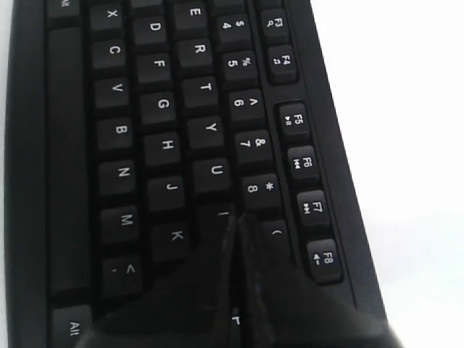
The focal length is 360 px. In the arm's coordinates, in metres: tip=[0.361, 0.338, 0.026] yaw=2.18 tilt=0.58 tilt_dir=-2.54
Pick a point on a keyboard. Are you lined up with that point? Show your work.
Keyboard: at (159, 109)
Spot straight below the gripper: (234, 257)
Gap right in the image ≈ -0.033 m
Gap up in the image ≈ 0.061 m
Image right, in the arm's axes = (cos(yaw), sin(yaw)) = (cos(2.18), sin(2.18)) = (-0.572, 0.820)
Image up, in the arm's axes = (-sin(yaw), cos(yaw)) = (-0.820, -0.572)
Move = gap right · image right + gap up · image up = -0.033 · (-0.572, 0.820) + 0.061 · (-0.820, -0.572) = (-0.031, -0.062) m
New position = tip + move = (0.361, 0.338) + (-0.031, -0.062) = (0.330, 0.276) m
Length of the move = √((-0.031)² + (-0.062)²) = 0.069 m
Lined up (within 0.02 m)? 0.069 ≥ 0.02, so no
